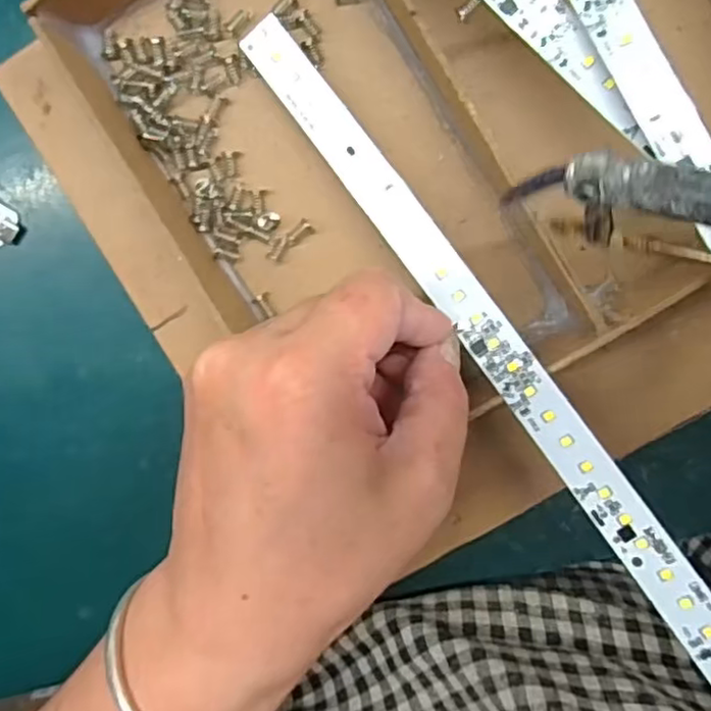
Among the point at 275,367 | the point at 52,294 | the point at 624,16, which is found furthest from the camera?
the point at 52,294

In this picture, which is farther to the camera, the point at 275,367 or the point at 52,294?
the point at 52,294

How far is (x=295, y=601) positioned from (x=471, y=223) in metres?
0.15

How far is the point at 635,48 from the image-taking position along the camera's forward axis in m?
0.20

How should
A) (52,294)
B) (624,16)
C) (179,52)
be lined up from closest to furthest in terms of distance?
(624,16)
(179,52)
(52,294)

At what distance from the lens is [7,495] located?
11.40 inches

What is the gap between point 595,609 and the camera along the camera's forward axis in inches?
10.00

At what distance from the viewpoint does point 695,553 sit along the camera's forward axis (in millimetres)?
361

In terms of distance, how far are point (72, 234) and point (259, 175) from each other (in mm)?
80

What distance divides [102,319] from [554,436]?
0.18 metres

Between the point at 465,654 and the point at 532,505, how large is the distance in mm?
66

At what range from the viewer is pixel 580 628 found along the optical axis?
9.83 inches

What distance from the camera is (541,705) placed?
211 mm

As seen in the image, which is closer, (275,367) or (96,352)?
(275,367)

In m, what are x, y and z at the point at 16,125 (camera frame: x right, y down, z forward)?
(-0.134, -0.092, 0.256)

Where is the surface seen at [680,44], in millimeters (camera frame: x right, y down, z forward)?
(124, -119, 237)

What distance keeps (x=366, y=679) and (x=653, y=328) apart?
0.573 feet

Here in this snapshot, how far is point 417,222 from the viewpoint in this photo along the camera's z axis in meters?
0.23

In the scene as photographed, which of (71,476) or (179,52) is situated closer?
(179,52)

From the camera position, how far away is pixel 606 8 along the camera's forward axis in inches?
7.76

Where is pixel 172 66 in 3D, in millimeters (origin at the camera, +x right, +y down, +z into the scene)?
(-69, -111, 243)

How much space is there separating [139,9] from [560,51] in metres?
0.16

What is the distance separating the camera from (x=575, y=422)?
0.22 m
